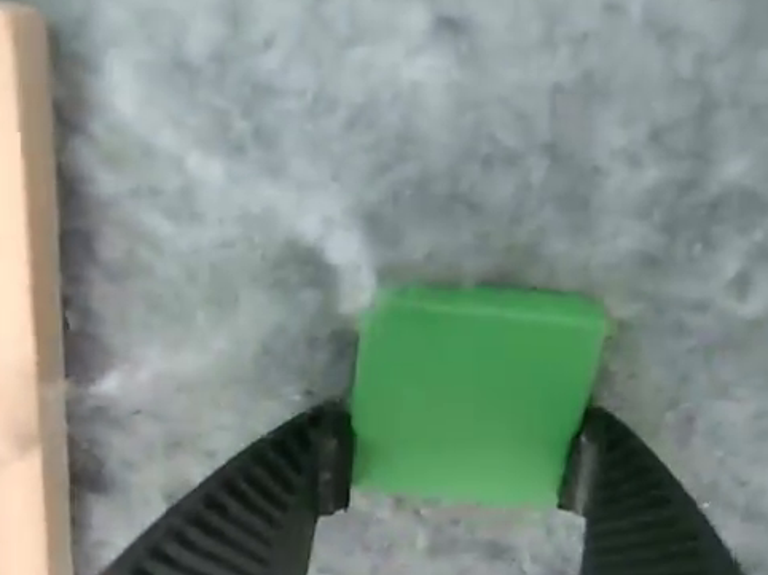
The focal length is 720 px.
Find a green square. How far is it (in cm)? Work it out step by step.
Pixel: (480, 383)
Edges: (355, 379), (587, 406)
Apparent size = √((587 - 355)² + (406 - 379)²) = 234 px
Real size ≈ 3.5 cm
Distance from the camera = focal length × real size / apparent size = 720 × 3.5 / 234 = 10.8 cm
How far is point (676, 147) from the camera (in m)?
0.100
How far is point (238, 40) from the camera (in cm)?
9.6
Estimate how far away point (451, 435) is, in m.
0.112
